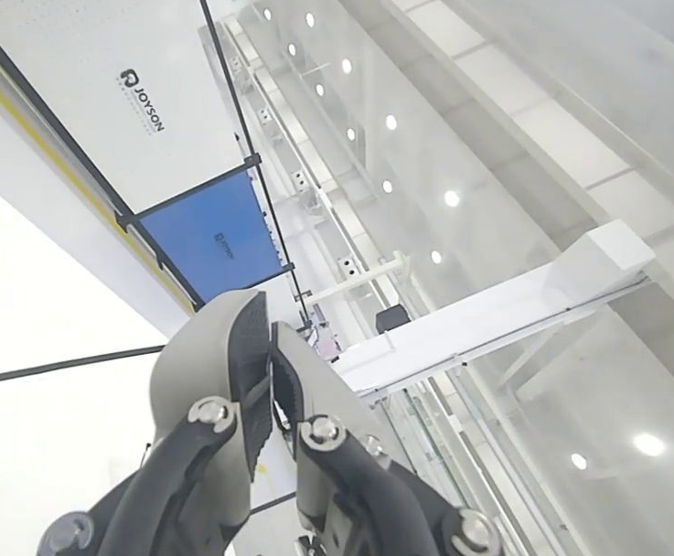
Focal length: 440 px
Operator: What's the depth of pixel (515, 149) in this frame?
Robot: Roughly 3505 mm from the viewpoint.
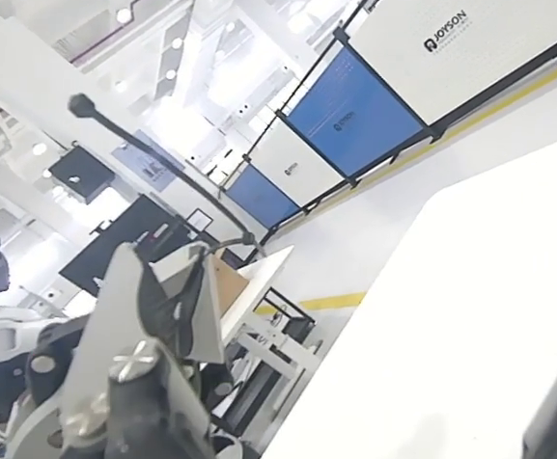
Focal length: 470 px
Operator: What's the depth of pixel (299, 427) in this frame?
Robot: Roughly 565 mm from the viewpoint.
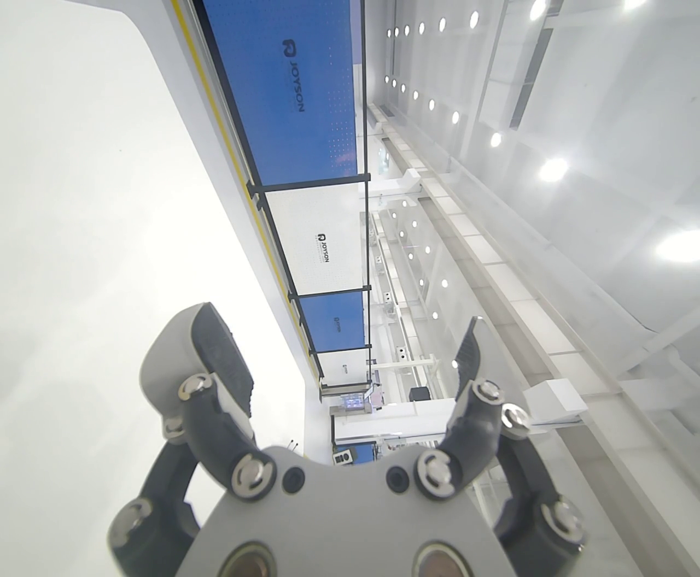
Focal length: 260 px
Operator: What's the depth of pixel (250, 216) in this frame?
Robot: Roughly 2167 mm from the viewpoint.
